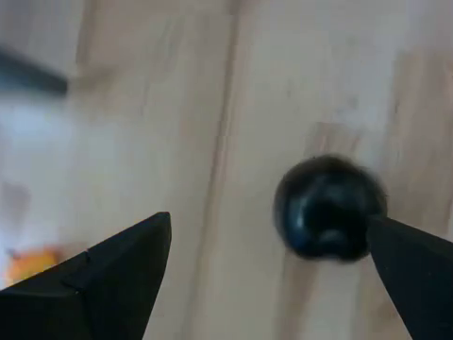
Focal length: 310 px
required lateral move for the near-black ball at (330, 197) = Right.
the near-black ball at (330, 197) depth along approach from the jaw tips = 0.04 meters.
